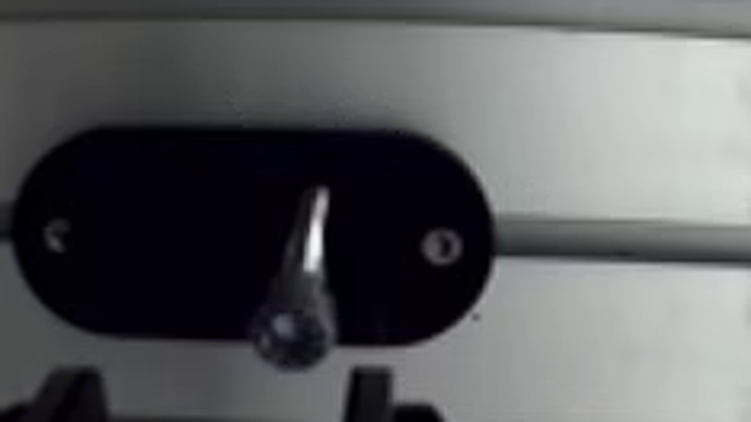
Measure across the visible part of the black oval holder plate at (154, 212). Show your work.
Actual size ≈ 10.4 cm
Edge pixels: (11, 230), (493, 242)
Size in the image = sqrt((493 - 11)^2 + (242 - 230)^2) = 482 px
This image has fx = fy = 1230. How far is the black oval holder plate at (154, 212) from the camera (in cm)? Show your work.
Distance = focal length * actual size / size in the image = 1230 * 10.4 / 482 = 26.5 cm
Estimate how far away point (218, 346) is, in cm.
27.5
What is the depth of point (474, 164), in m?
0.260
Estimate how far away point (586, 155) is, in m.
0.259
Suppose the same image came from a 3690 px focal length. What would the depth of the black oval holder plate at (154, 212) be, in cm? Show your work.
Distance = focal length * actual size / size in the image = 3690 * 10.4 / 482 = 79.6 cm
